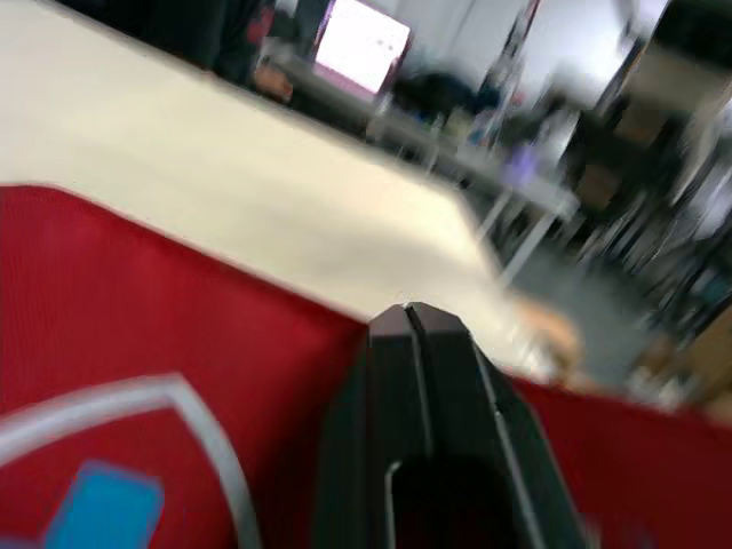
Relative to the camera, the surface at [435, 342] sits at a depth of 7.1 cm.
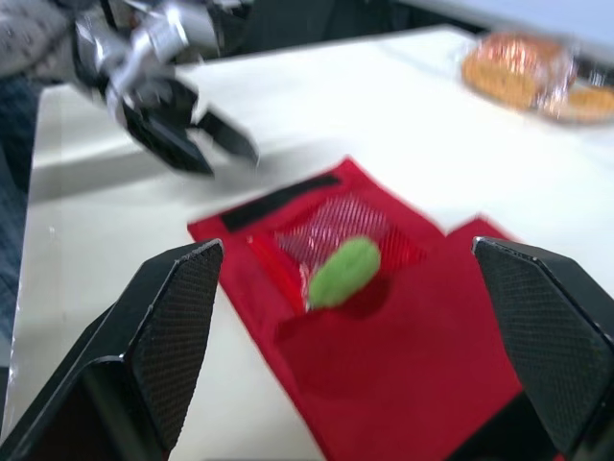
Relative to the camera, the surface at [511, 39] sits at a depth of 49.1 cm.
